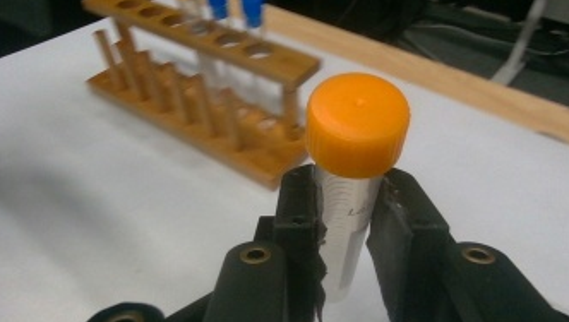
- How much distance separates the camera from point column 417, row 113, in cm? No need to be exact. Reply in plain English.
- Relative to the camera, point column 417, row 113 sits at a depth of 36 centimetres.
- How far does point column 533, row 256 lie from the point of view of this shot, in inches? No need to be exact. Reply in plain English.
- The z-distance from the camera to point column 533, row 256 is 10 inches.
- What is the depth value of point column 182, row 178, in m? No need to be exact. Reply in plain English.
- The camera is separated from point column 182, row 178 by 0.31 metres.
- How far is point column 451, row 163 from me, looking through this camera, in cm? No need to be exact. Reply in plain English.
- The estimated depth of point column 451, row 163 from the camera is 31 centimetres.
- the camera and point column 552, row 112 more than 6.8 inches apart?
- Yep
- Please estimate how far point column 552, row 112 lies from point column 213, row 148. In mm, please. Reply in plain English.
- The estimated distance from point column 213, row 148 to point column 552, row 112 is 364 millimetres.
